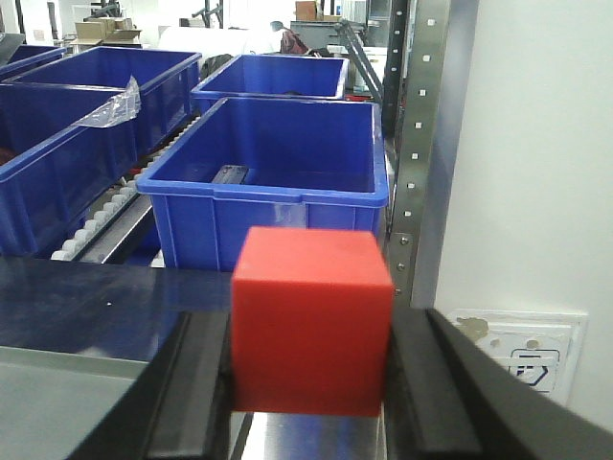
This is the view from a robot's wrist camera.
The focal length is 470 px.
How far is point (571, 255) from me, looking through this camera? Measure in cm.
Somewhere near 83.8cm.
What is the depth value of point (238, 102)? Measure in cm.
It's about 102.3cm away.
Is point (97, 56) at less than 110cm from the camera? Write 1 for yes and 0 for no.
0
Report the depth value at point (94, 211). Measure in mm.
Roughly 940mm from the viewpoint.
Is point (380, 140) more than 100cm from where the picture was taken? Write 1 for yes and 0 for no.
0
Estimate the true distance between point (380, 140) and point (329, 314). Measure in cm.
Around 72.3cm.
